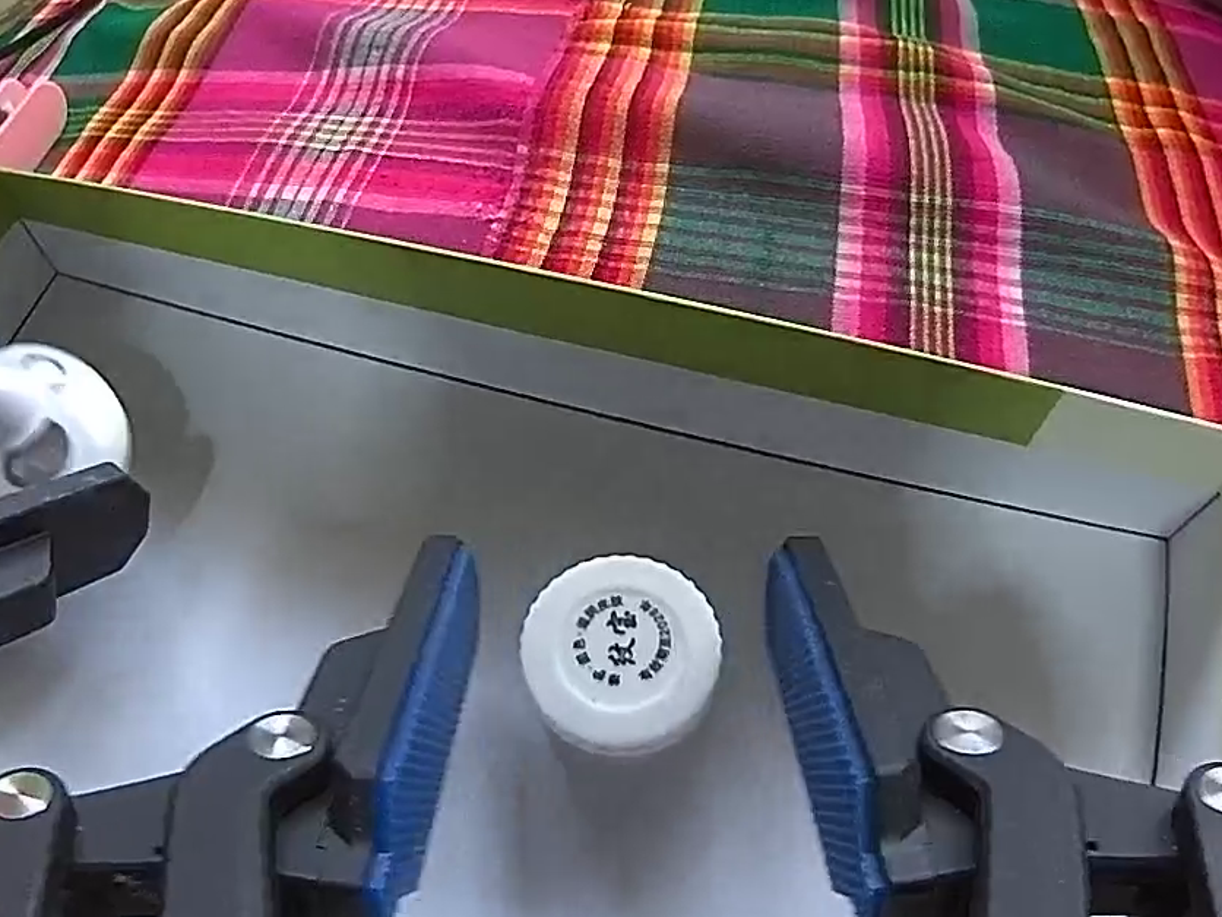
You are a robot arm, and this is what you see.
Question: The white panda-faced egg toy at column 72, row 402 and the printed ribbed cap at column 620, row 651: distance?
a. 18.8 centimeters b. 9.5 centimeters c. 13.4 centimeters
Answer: b

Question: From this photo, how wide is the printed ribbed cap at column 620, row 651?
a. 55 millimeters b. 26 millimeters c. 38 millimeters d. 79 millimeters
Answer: b

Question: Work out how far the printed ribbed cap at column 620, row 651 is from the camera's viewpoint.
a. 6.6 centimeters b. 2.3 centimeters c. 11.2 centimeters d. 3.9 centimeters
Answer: c

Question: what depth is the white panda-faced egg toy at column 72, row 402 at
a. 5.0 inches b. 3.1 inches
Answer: a

